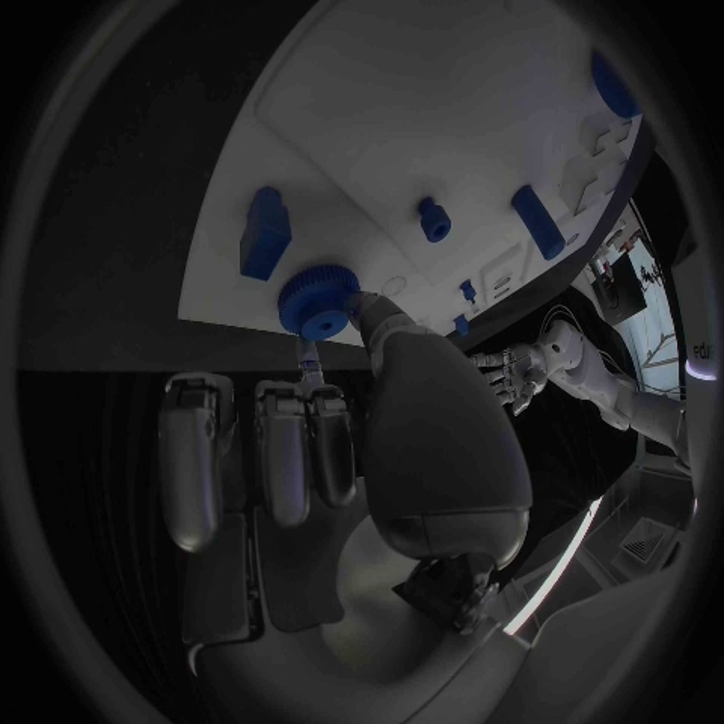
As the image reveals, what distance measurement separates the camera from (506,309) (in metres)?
0.39

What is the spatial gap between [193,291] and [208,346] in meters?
0.07

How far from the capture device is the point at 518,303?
1.264 feet

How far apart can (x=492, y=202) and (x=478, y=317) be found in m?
0.31

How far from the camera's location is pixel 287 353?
215mm

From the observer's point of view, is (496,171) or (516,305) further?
(516,305)

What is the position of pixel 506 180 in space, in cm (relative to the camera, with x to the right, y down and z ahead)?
(8.1, -7.8, 7.5)

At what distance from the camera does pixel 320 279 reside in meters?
0.12

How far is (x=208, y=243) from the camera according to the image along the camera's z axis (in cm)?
7.6

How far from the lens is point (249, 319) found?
136mm

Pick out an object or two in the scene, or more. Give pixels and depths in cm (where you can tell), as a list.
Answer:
- gear (319, 296): 12.5 cm
- board (453, 106)

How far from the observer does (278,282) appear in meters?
0.12

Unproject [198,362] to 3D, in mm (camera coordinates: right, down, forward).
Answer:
(-151, 2, 159)

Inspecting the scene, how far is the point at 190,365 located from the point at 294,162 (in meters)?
0.18

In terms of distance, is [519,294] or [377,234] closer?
[377,234]

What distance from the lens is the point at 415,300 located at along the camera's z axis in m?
0.20
